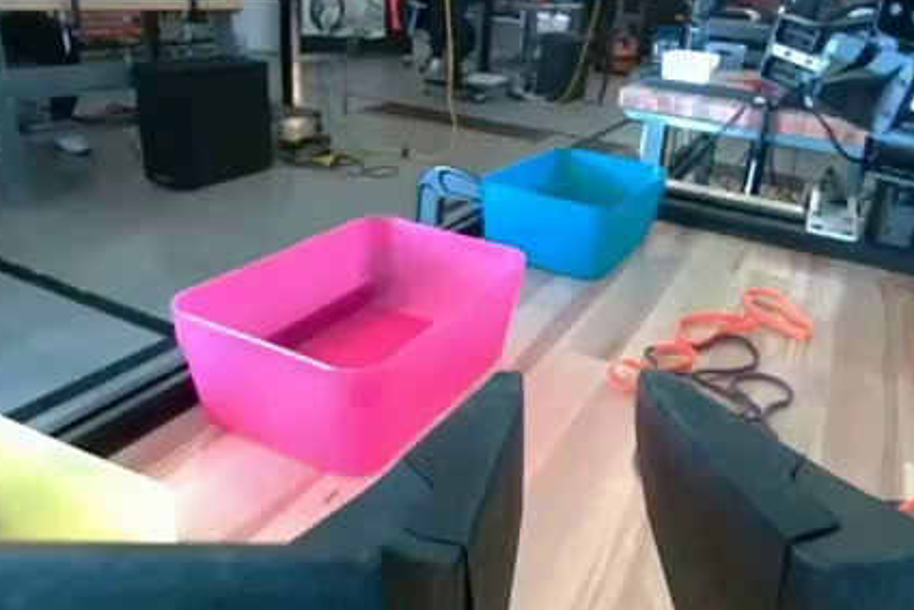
**Question:** how much further forward from the fingertips to the pink basket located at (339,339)
**Answer:** 31.9 cm.

**Question:** Is the pink basket left or right of the gripper, and by how much?
**Answer:** 13.2 cm to the left.

